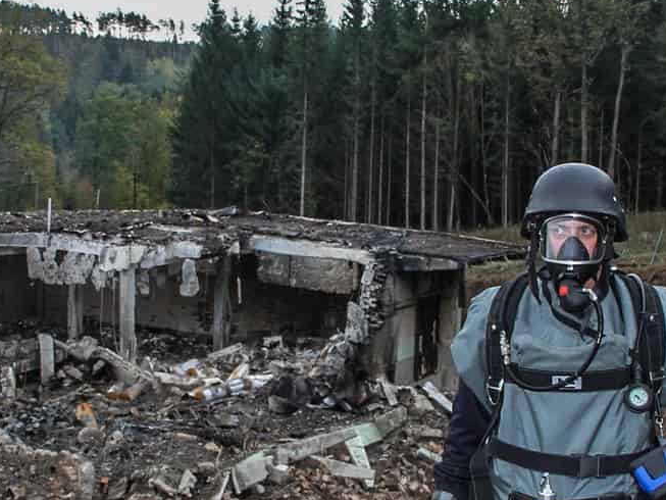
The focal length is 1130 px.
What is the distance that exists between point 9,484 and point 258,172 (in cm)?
3569

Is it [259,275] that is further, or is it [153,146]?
[153,146]

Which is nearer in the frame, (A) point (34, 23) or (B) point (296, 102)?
(A) point (34, 23)

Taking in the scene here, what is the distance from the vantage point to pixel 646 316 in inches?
117

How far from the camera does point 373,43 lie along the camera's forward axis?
41.5m

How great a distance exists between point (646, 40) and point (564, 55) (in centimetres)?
739

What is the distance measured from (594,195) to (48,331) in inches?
661

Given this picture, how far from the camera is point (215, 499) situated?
386 inches

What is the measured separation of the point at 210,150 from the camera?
47656 mm

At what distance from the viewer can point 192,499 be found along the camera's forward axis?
9732mm

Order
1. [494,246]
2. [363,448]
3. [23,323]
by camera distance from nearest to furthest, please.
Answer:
1. [363,448]
2. [494,246]
3. [23,323]

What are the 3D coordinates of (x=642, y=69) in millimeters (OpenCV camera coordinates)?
(9759, -5641, 37099)

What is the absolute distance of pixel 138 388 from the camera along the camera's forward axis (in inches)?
545

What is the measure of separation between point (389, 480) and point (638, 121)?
1109 inches

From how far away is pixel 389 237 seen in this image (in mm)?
16564

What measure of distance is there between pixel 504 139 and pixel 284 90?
11.4 meters

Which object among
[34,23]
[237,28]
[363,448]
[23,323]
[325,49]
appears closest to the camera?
[363,448]

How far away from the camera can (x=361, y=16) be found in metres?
44.4

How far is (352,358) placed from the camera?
14433 millimetres

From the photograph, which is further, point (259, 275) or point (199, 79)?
point (199, 79)

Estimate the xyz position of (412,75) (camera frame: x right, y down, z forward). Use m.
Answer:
(2.68, -5.95, 39.74)

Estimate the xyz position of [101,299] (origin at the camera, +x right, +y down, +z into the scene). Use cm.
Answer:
(-382, 82, 1844)

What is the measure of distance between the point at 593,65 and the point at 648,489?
34245 mm
